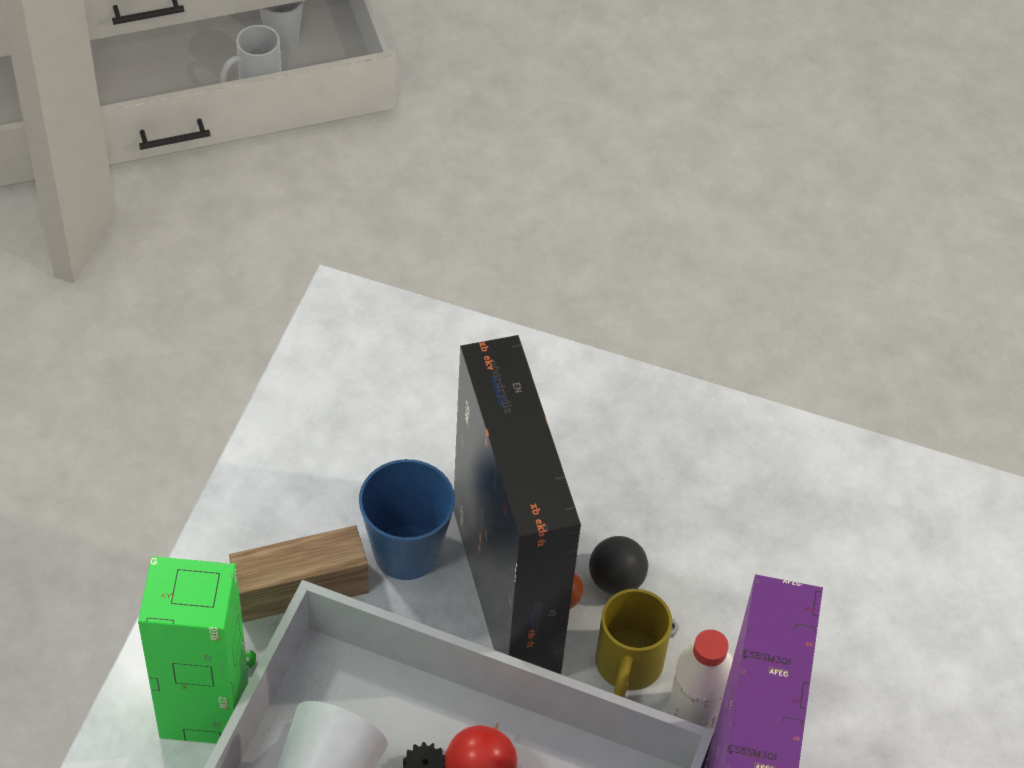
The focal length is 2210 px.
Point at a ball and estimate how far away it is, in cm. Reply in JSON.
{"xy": [618, 564], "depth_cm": 208.1}
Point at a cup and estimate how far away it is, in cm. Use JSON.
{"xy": [406, 513], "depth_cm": 214.2}
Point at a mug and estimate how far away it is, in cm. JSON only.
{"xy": [633, 640], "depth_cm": 209.0}
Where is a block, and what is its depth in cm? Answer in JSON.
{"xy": [297, 563], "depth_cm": 206.4}
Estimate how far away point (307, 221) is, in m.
3.411
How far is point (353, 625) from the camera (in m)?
2.044
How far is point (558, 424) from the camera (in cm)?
223.7
